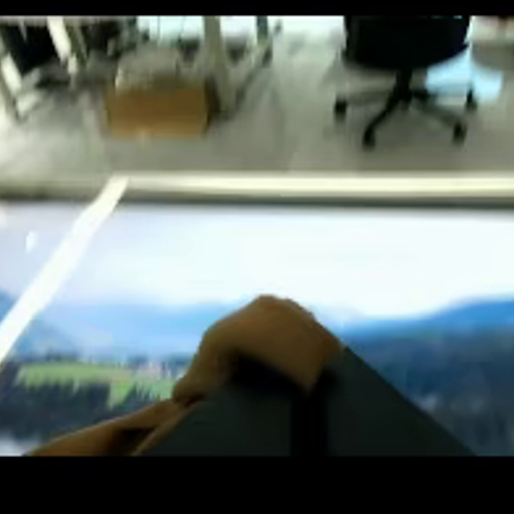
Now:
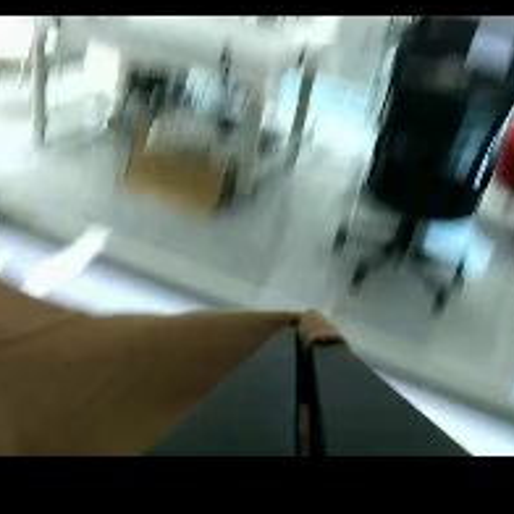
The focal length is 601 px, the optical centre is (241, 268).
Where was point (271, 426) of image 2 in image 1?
on the gripper
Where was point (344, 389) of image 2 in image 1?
on the gripper
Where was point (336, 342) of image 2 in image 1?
on the gripper
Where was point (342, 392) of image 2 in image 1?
on the gripper
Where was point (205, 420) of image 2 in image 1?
on the gripper
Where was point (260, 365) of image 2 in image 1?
on the gripper
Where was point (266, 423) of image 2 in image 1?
on the gripper
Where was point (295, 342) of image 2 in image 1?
on the gripper
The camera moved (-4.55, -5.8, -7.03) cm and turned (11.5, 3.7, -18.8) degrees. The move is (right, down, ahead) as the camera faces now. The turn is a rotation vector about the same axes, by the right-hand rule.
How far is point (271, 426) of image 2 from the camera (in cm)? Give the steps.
In image 1: it moves with the camera, so can't triangulate
Depth by eye ≈ 10.7 cm
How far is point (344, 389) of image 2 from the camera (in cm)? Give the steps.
In image 1: it moves with the camera, so can't triangulate
Depth by eye ≈ 12.2 cm
